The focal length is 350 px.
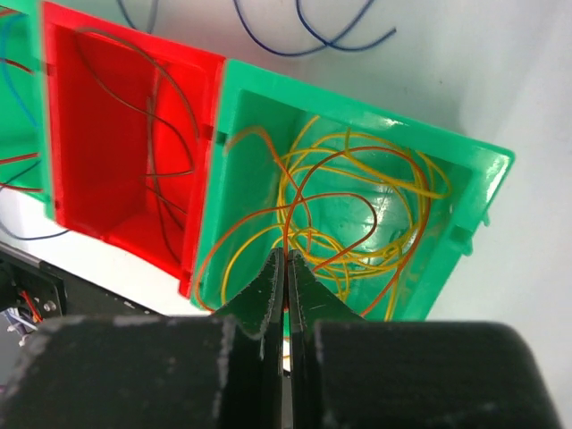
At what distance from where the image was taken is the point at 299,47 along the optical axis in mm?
215

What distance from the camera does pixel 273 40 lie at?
8.68 inches

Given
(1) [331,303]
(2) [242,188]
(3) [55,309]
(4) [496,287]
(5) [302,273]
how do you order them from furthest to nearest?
(3) [55,309] → (4) [496,287] → (2) [242,188] → (5) [302,273] → (1) [331,303]

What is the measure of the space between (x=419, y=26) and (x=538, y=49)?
5.8 cm

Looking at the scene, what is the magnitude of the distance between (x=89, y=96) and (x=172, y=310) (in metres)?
0.216

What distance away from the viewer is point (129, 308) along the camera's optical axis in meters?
0.380

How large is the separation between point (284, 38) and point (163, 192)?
0.520 feet

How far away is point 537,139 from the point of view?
18.0cm

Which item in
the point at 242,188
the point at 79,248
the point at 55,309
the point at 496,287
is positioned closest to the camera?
the point at 242,188

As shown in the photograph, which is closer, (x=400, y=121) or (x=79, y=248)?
(x=400, y=121)

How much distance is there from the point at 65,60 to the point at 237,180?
0.412 ft

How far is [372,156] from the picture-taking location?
0.699 feet

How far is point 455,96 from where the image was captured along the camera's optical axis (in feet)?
0.621

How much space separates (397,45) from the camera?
0.193 m

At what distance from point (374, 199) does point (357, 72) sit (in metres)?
0.078

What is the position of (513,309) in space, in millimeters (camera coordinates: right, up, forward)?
(138, -57, 213)

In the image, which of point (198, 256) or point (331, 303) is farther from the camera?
point (198, 256)

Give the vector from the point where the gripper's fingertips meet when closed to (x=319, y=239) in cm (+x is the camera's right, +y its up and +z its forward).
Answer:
(2.2, 0.1, 9.7)

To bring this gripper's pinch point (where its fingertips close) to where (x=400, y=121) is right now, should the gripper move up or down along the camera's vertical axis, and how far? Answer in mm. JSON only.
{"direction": "up", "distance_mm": 52}

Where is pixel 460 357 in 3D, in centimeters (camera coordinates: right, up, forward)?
(1.6, -1.3, 3.2)

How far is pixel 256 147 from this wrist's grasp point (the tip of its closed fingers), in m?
0.069

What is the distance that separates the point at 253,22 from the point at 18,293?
1.485 ft

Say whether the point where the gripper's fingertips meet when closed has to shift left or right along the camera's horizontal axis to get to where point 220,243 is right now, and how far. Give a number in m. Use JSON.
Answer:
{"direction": "left", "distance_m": 0.037}

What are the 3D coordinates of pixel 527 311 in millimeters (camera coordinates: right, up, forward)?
(144, -57, 210)

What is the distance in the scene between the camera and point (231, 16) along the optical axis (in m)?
0.227

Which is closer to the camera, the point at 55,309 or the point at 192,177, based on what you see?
the point at 192,177

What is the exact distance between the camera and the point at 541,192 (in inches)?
7.37
